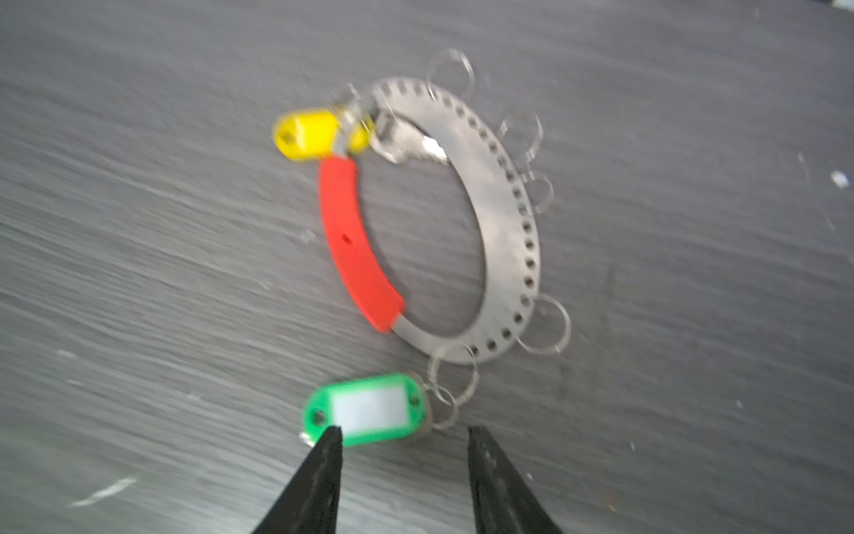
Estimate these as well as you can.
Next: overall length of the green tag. 2.0 inches
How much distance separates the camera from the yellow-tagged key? 5.6 inches
